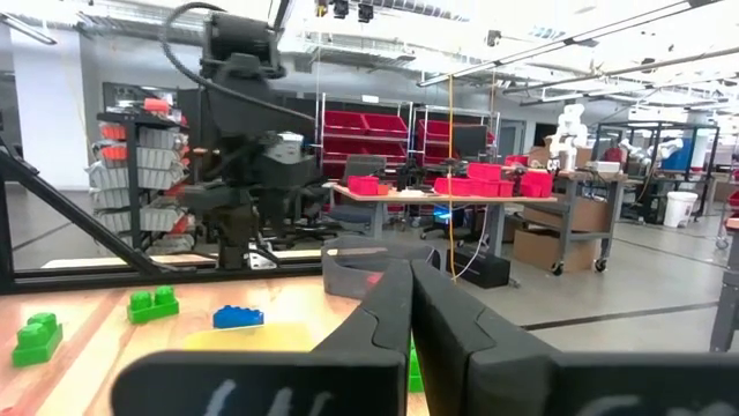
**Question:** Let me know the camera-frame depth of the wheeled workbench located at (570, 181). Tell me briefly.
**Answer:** Roughly 3.248 metres.

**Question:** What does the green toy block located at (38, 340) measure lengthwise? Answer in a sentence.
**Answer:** It's 0.059 metres long.

